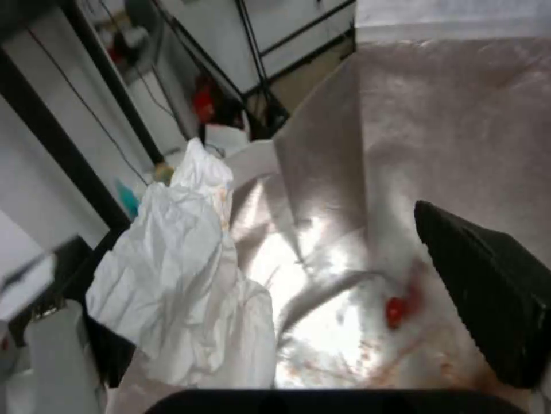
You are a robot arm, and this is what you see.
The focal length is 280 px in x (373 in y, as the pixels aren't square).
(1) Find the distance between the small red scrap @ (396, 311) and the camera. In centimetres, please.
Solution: 40.3 centimeters
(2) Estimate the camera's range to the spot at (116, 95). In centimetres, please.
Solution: 119.0 centimeters
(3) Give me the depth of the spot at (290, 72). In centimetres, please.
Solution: 293.0 centimeters
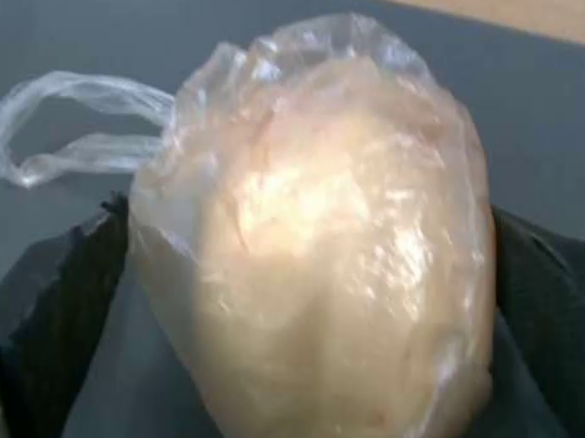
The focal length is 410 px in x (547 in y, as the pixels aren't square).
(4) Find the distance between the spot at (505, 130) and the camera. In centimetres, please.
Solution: 15.8 centimeters
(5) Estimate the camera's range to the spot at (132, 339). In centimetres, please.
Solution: 11.8 centimeters
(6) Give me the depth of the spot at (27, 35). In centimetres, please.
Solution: 20.9 centimeters
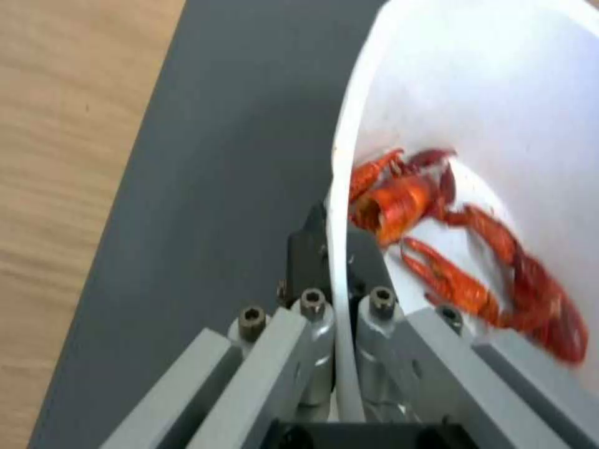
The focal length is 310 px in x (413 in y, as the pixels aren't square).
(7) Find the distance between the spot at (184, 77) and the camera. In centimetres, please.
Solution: 23.3 centimeters
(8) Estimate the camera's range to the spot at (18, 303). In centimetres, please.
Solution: 16.1 centimeters
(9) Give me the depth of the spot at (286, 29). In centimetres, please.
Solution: 27.9 centimeters
